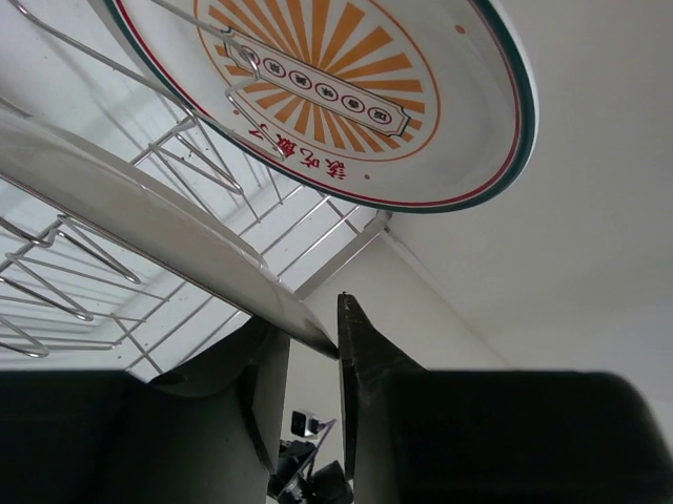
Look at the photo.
Check whether the distance from the camera to the spot at (548, 227) is below 720 millimetres. (Y/N)

Y.

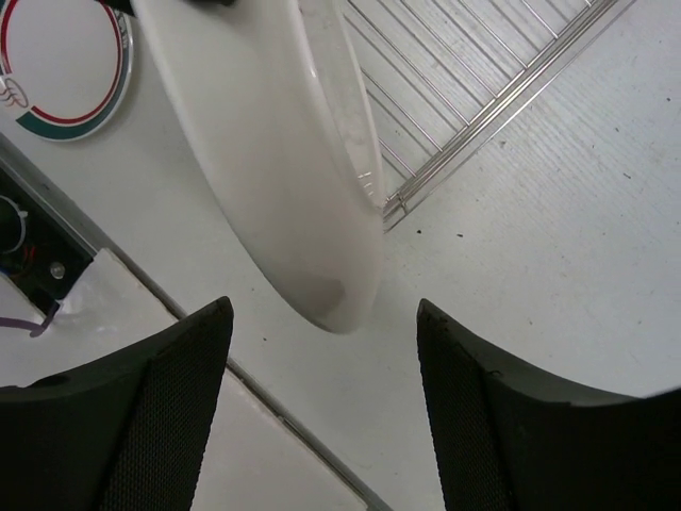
Check whether the distance from the camera to the spot at (64, 284) is below 800 millimetres. (Y/N)

Y.

